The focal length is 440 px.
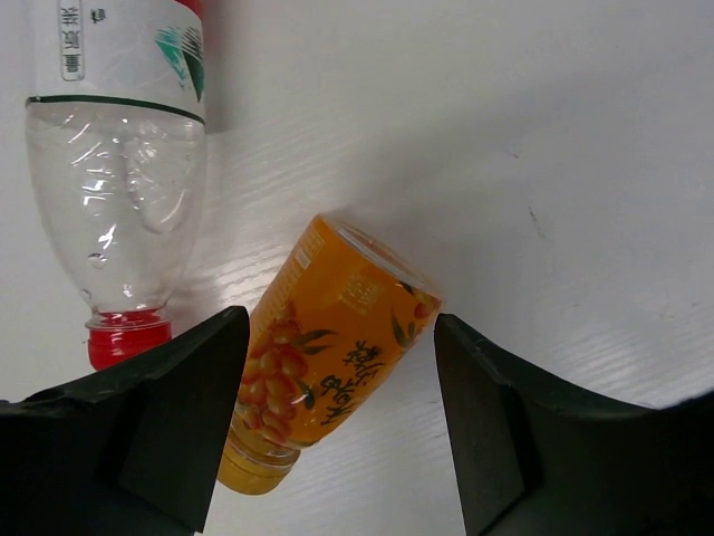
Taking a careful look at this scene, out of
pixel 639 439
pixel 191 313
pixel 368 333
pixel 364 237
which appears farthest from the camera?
pixel 191 313

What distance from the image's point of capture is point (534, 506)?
2.72 inches

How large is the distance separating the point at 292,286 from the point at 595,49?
6.73 inches

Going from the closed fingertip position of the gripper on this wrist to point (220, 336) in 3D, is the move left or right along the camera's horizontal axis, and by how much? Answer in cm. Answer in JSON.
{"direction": "left", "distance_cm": 3.2}

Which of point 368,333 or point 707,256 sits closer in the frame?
point 368,333

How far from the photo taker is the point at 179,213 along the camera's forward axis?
0.178 metres

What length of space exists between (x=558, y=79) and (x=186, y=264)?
0.613ft

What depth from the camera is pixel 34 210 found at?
212 millimetres

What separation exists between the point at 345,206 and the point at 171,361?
126mm

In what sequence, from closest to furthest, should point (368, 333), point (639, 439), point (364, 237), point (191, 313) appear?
1. point (639, 439)
2. point (368, 333)
3. point (364, 237)
4. point (191, 313)

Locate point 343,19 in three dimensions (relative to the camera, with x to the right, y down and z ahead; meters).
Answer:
(-0.006, -0.115, 0.197)

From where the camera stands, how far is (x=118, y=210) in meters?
0.162

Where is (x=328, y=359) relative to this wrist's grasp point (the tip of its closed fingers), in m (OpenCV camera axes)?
(-0.004, 0.013, 0.002)

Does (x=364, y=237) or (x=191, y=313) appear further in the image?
(x=191, y=313)

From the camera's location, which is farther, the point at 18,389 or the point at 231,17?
the point at 18,389

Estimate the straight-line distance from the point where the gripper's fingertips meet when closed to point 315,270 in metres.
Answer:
0.019

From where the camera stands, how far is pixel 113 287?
0.554ft

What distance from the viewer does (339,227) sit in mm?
175

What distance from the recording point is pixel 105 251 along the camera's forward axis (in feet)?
0.538

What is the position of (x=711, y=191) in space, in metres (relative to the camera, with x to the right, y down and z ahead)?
(0.162, -0.037, 0.199)

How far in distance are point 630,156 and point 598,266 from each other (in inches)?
2.04

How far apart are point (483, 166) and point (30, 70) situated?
17.8cm

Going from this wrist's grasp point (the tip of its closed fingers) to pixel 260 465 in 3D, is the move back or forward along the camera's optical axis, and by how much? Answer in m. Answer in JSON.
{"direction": "forward", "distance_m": 0.027}

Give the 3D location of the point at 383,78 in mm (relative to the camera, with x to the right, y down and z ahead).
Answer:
(12, -88, 199)

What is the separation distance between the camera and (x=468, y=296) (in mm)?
208

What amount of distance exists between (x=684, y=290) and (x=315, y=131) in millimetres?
189

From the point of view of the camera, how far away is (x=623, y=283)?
0.204 m
